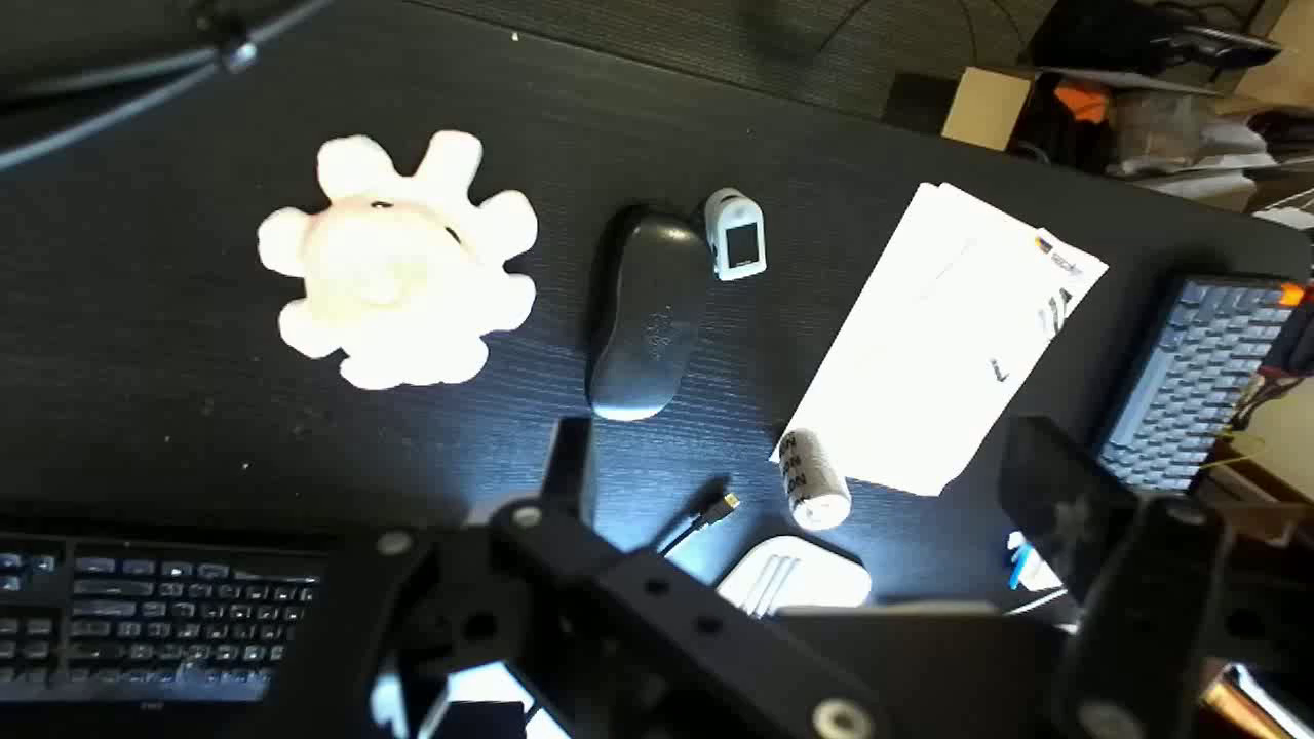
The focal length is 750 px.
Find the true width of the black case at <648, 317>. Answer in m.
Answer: 0.087 m
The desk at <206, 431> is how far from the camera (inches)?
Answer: 21.4 in
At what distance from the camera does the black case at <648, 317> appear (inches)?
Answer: 21.6 in
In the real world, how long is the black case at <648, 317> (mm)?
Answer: 167 mm
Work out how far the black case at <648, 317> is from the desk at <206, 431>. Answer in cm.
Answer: 32.8 cm
